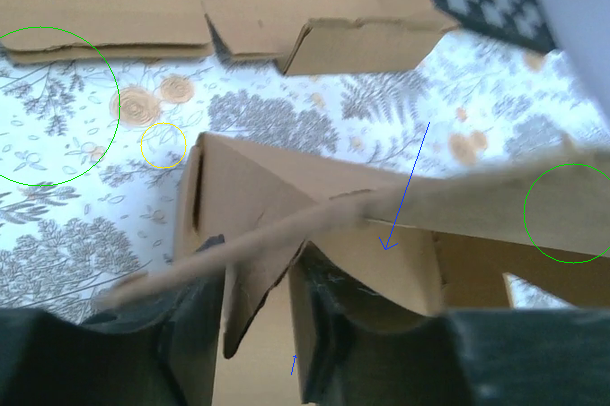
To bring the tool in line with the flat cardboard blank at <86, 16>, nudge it left.
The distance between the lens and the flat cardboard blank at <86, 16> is 31.3 centimeters.
